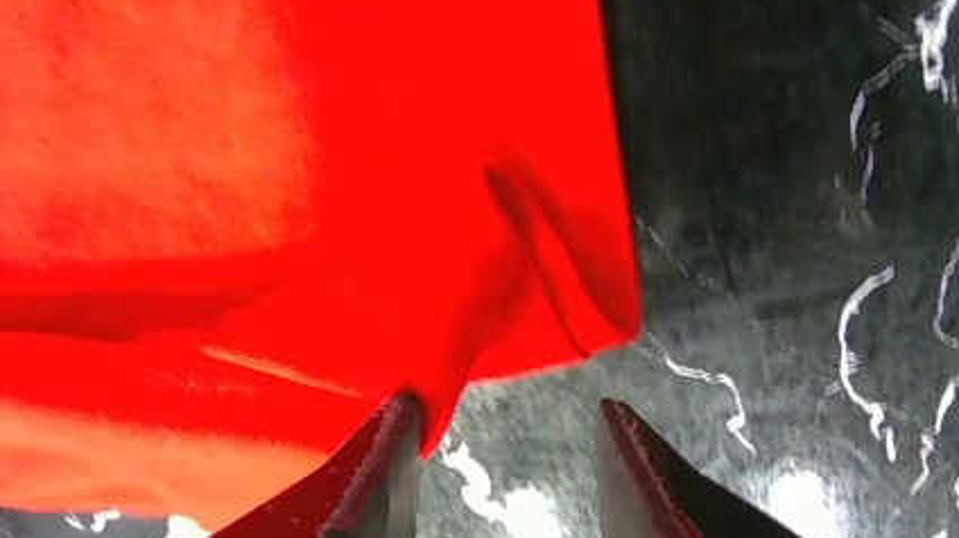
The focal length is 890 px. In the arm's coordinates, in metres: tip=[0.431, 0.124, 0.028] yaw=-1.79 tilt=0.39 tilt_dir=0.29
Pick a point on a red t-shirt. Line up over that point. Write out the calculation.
Red t-shirt: pixel (197, 109)
Going straight down, the gripper lands at: (522, 369)
Offset right in the image ≈ -0.055 m
Offset up in the image ≈ 0.046 m
Image right, in the arm's axes = (cos(yaw), sin(yaw)) = (cos(-1.79), sin(-1.79)) = (-0.217, -0.976)
Image up, in the arm's axes = (-sin(yaw), cos(yaw)) = (0.976, -0.217)
Move = offset right × image right + offset up × image up = -0.055 × (-0.217, -0.976) + 0.046 × (0.976, -0.217) = (0.057, 0.044) m
New position = tip + move = (0.431, 0.124) + (0.057, 0.044) = (0.488, 0.168) m
Length of the move = √(0.057² + 0.044²) = 0.072 m
Lined up before moving (within 0.02 m)? 0.072 ≥ 0.02, so no
